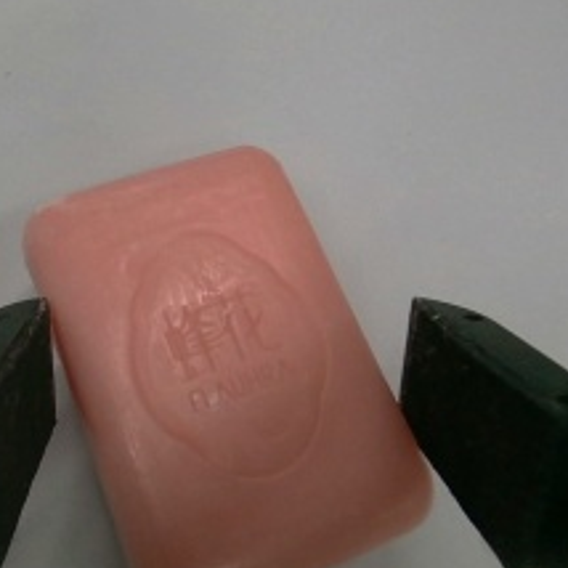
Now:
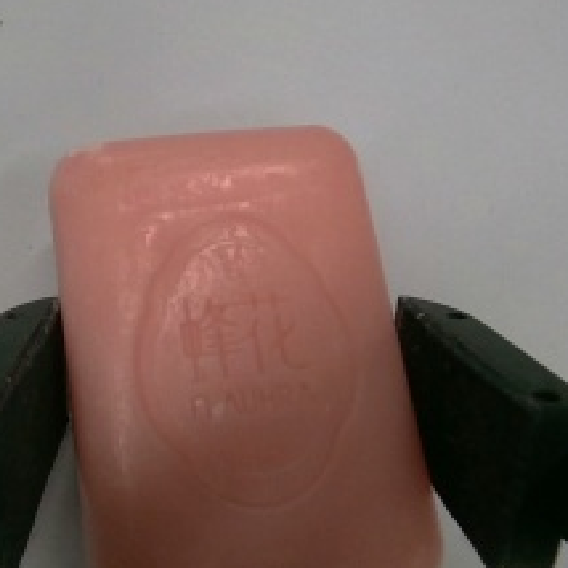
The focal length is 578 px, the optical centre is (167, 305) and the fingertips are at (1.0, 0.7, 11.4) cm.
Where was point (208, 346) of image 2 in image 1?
[192, 347]
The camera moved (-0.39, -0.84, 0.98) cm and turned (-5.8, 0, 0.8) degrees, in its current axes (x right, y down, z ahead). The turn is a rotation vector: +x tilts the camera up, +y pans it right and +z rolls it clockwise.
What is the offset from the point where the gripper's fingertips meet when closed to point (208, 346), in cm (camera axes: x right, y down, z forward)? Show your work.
Match in image 1: (192, 347)
Lens distortion: small
With the camera's turn undone = (192, 347) rotated by (5.8, 0, -0.8) degrees = (192, 288)
Disparity in y = 288 - 346 = -58 px
Pixels from centre = 288 - 305 = -17 px
Depth = (focal length * move down - pixels from centre * move ahead) / disparity = (578 * (-0.84) - (-17) * 0.98) / (-58) = (-485.52 - (-16.66)) / (-58) = -468.86 / (-58) = 8.1 cm
Right of the camera = (x - centre x) * depth / focal length = (208 - 167) * 8.1 / 578 = 0.6 cm
Down from the camera = (y - centre y) * depth / focal length = (346 - 305) * 8.1 / 578 = 0.6 cm
Offset = (right, down, depth) - fingertips = (0.6, 0.6, 8.1) - (1.0, 0.7, 11.4) = (-0.4, -0.1, -3.3) cm
Between the fingers? maybe
